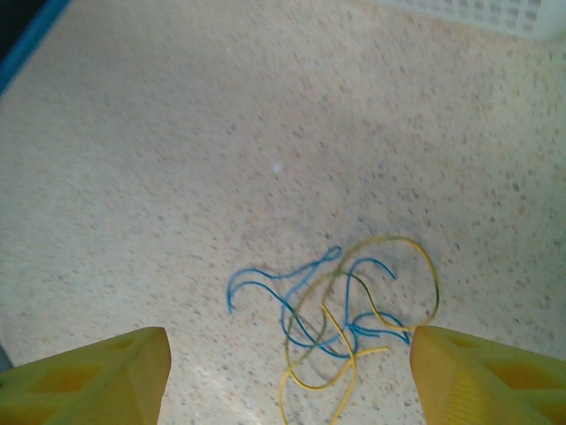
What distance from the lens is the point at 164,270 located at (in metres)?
0.29

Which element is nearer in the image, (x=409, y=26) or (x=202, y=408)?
(x=202, y=408)

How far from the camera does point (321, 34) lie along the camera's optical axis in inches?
12.15

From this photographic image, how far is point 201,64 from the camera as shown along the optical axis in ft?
1.16

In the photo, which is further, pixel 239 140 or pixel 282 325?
pixel 239 140

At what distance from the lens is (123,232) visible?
1.058ft

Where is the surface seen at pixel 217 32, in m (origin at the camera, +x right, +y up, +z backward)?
(-0.069, 0.192, -0.360)

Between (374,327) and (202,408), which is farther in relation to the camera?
(202,408)

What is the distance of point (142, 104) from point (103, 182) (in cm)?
9.4

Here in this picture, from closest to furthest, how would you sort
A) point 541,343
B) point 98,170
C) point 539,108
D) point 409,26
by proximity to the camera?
point 541,343, point 539,108, point 409,26, point 98,170

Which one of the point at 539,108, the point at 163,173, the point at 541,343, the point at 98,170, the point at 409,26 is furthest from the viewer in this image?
the point at 98,170

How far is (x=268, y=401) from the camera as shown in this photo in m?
0.23

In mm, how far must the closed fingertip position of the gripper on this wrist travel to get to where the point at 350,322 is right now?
143

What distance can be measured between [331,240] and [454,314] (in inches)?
3.56

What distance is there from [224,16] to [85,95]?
19.3 centimetres

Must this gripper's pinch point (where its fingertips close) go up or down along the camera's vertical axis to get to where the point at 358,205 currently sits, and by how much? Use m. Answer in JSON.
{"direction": "up", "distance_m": 0.042}

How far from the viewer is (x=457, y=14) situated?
24.4 centimetres

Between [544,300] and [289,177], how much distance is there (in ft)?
0.60

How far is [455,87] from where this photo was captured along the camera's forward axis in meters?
0.25

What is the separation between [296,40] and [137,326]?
288 millimetres

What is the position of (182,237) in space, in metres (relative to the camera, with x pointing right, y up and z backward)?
(-0.087, -0.018, -0.296)

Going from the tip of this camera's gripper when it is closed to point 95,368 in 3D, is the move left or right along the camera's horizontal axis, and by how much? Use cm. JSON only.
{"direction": "left", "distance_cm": 4.1}

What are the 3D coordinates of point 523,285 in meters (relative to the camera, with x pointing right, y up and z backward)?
(0.138, -0.040, -0.198)

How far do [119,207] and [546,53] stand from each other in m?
0.37

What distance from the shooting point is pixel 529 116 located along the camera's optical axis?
22.5cm

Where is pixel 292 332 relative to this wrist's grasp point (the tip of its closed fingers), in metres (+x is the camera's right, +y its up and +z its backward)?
(0.004, -0.045, -0.145)

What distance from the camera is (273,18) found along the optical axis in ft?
1.10
